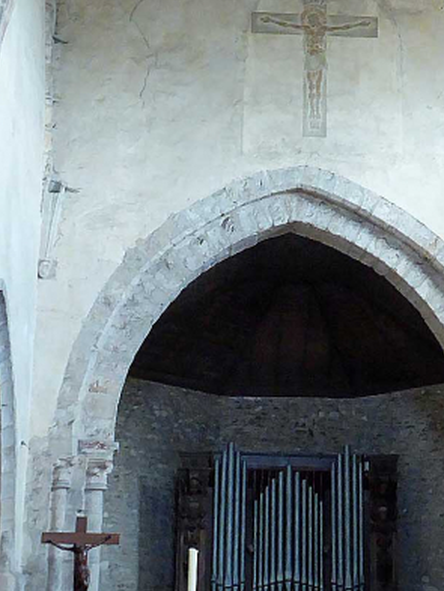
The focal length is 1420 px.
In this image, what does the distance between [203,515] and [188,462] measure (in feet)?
2.54

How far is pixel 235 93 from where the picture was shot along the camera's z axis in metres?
16.2

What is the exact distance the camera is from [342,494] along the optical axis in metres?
19.9

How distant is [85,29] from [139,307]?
3335 mm

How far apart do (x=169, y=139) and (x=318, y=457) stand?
6.06 meters

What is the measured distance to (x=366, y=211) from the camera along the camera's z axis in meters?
15.9

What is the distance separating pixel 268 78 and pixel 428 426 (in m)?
6.72

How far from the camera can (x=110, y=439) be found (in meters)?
15.6

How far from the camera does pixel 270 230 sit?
637 inches

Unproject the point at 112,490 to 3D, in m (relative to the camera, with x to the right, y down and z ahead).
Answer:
(-1.47, 2.63, 19.63)

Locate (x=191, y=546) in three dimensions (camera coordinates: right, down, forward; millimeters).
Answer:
(-399, 3430, 19876)

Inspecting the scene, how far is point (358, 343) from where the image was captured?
2184cm

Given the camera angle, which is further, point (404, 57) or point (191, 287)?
point (191, 287)

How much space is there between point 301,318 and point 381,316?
1304 mm

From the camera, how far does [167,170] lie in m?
16.0

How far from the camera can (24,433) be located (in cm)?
1522

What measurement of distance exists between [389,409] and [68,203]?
24.5 ft

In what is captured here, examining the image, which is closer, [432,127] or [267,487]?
[432,127]

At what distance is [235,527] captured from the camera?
19752mm

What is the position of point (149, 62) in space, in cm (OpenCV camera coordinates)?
(-84, -270, 1633)

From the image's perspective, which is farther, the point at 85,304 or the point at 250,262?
the point at 250,262
